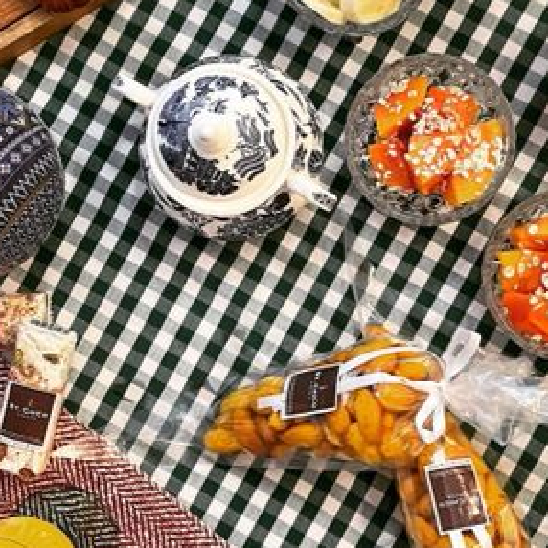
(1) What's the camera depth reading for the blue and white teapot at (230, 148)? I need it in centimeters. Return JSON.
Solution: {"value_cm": 110.1}
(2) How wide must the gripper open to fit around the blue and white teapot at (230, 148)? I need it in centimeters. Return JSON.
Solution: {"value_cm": 14.0}
